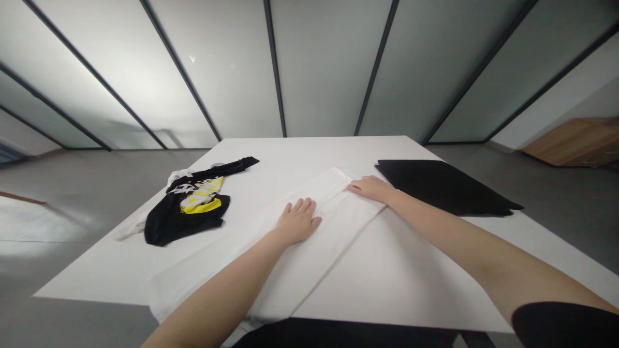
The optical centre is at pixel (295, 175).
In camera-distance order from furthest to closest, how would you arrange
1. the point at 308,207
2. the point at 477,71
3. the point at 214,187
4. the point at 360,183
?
the point at 477,71 > the point at 214,187 > the point at 360,183 > the point at 308,207

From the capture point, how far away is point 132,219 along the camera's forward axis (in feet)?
1.610

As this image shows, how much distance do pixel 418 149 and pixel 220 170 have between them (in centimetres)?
100.5

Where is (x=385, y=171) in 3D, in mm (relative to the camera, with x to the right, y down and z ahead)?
(385, -21, 646)

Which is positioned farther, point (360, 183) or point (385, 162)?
point (385, 162)

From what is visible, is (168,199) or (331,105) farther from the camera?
(331,105)

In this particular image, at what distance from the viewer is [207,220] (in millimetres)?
461

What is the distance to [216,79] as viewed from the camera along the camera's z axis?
1797 millimetres

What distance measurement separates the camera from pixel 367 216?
1.448 feet

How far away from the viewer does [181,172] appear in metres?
0.625

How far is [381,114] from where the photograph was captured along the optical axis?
193.2cm

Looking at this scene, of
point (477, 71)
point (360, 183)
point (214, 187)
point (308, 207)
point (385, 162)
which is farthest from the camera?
point (477, 71)

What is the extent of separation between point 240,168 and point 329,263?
1.875ft

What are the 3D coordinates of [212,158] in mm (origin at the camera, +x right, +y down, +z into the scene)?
(-456, -117, 822)

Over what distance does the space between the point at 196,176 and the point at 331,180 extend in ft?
1.772

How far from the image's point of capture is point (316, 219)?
1.423 feet

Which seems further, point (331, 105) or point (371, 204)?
point (331, 105)

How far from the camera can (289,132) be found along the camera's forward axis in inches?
87.26

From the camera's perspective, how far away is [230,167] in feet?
2.238

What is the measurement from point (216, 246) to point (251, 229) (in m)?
0.101

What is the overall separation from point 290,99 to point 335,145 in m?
1.456

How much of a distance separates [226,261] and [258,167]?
48.1cm

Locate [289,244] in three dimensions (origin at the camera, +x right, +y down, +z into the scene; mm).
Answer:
(-15, 215, 349)
